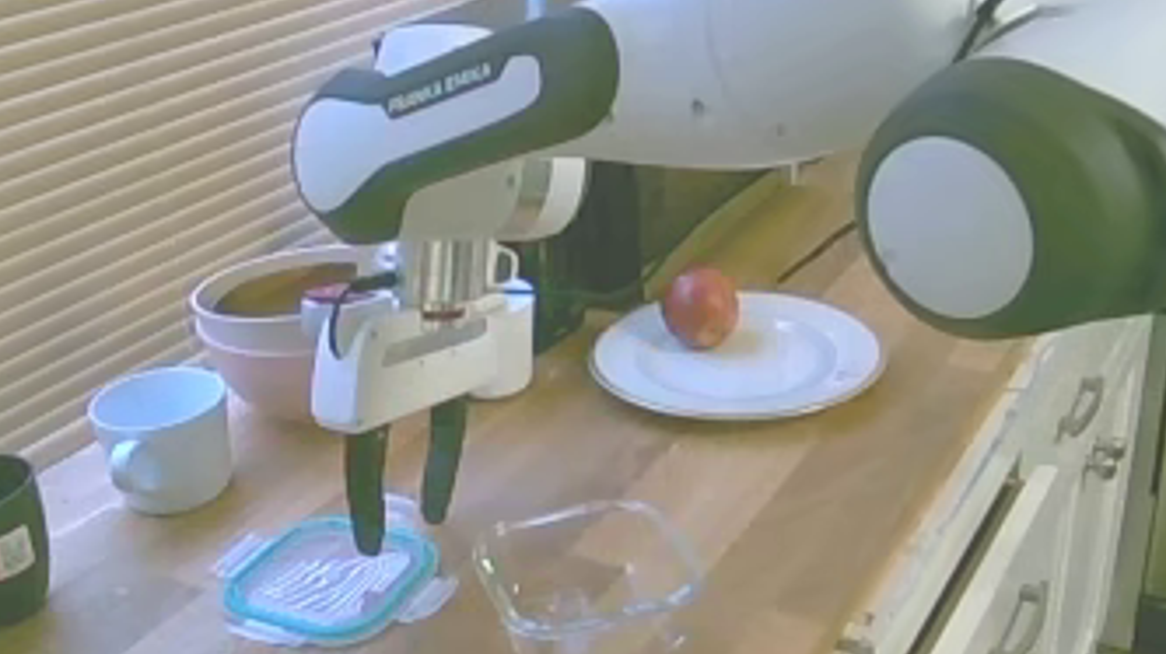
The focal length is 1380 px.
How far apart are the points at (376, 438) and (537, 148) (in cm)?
29.8
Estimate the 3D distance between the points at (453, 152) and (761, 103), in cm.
16.5
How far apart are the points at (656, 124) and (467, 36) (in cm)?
26.1
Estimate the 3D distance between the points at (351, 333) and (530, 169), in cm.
15.5
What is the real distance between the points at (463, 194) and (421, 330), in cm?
16.3
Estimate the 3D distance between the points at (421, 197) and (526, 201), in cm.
8.0
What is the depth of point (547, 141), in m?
0.66
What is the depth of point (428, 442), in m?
1.00
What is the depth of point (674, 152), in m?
0.65
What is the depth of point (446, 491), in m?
1.00
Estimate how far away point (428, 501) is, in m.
1.01
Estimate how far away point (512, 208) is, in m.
0.80
